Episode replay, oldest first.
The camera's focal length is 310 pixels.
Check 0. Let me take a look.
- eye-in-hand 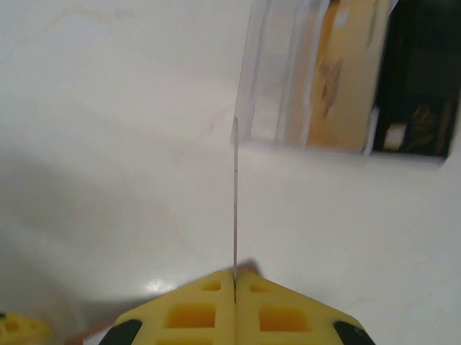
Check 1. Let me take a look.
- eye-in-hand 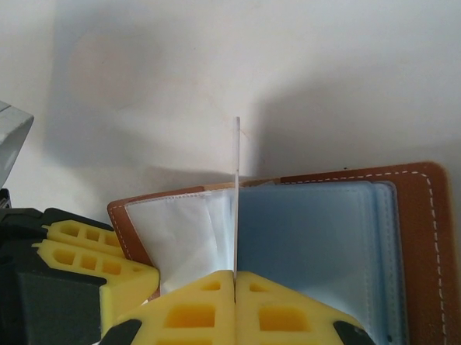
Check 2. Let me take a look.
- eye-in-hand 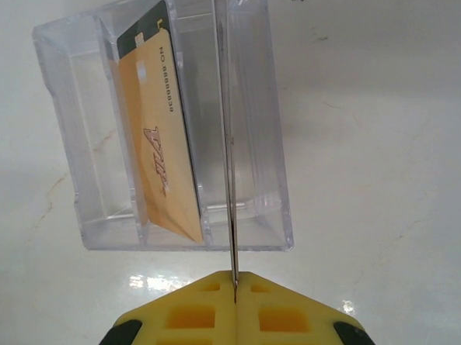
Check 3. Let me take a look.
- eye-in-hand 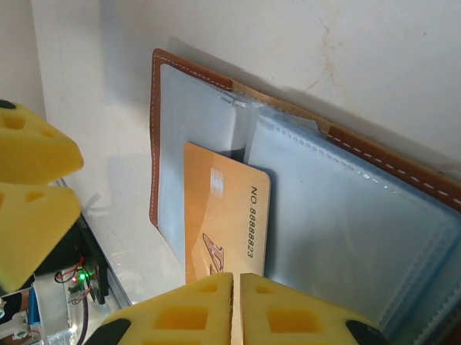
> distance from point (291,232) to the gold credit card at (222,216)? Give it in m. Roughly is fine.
roughly 0.03 m
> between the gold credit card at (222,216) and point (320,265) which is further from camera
the gold credit card at (222,216)
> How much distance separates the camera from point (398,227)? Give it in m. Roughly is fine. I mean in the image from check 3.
roughly 0.07 m
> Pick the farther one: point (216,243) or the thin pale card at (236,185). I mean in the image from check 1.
point (216,243)
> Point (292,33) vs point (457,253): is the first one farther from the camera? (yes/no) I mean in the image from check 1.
yes
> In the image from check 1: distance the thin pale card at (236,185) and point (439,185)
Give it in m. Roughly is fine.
roughly 0.07 m
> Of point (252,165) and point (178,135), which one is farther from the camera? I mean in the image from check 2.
point (252,165)
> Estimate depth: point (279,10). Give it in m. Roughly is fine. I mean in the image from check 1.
roughly 0.13 m
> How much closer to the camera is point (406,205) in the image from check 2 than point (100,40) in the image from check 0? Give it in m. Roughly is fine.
0.08 m
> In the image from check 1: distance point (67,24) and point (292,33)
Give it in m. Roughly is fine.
roughly 0.24 m
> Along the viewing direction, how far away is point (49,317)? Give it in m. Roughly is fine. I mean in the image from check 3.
roughly 0.79 m
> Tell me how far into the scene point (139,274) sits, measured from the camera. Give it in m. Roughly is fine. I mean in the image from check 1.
roughly 0.16 m
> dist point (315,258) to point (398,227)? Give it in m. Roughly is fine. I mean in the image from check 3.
roughly 0.03 m
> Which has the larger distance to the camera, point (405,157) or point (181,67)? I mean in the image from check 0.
point (181,67)
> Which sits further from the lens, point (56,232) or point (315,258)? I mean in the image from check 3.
point (56,232)
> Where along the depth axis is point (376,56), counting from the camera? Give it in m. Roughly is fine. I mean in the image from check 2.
roughly 0.16 m
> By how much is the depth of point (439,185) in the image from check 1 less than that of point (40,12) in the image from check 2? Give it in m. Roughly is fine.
0.09 m
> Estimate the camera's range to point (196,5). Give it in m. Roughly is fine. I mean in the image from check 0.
roughly 0.23 m
